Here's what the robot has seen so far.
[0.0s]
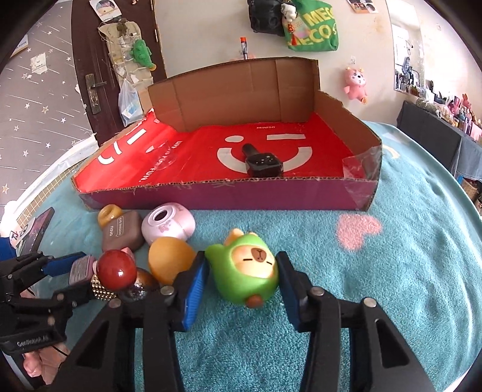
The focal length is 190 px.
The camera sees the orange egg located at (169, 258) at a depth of 115 mm.
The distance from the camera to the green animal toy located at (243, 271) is 91 mm.
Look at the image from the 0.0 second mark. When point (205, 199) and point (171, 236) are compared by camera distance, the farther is point (205, 199).
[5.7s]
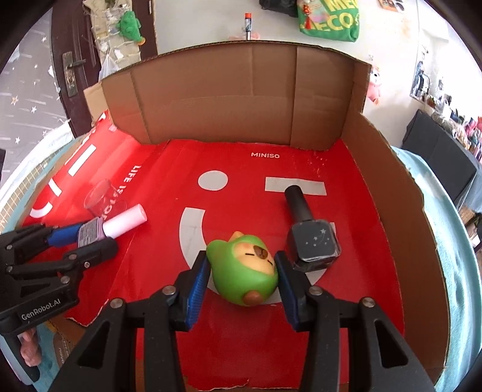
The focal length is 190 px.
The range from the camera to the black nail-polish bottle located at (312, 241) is 121 mm.
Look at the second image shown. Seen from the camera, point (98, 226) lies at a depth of 129 mm.
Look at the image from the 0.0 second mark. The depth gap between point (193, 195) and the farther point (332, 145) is 52 mm.
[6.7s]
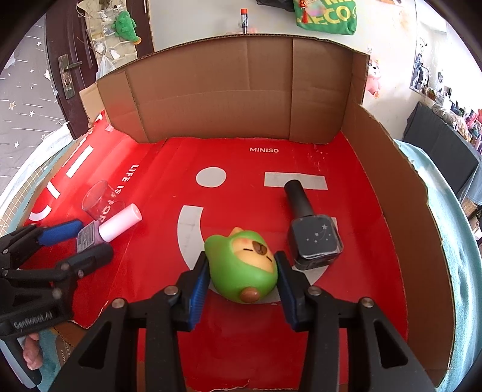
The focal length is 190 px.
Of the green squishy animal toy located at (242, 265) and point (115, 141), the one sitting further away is point (115, 141).
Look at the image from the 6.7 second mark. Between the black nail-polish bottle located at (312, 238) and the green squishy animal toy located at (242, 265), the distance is 54 mm.
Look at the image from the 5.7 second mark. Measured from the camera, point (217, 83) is 181 mm away.
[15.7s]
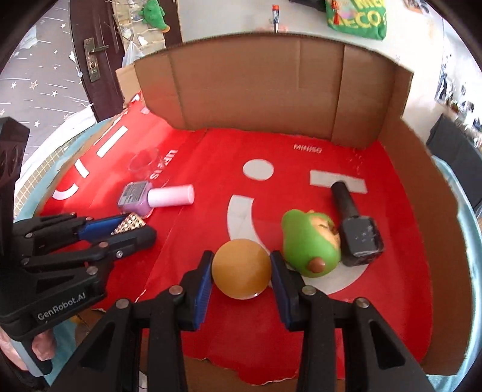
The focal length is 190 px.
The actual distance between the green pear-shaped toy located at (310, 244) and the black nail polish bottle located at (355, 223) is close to 56 mm.
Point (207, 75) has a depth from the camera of 187 mm.
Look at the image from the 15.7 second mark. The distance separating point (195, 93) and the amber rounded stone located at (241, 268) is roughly 228 mm.
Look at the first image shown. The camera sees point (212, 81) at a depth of 300 mm.
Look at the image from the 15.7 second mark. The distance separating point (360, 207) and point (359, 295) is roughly 87 mm.
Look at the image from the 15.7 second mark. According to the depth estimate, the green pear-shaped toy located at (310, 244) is 94 mm from the camera.
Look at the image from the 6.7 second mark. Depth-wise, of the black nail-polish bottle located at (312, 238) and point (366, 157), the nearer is the black nail-polish bottle located at (312, 238).
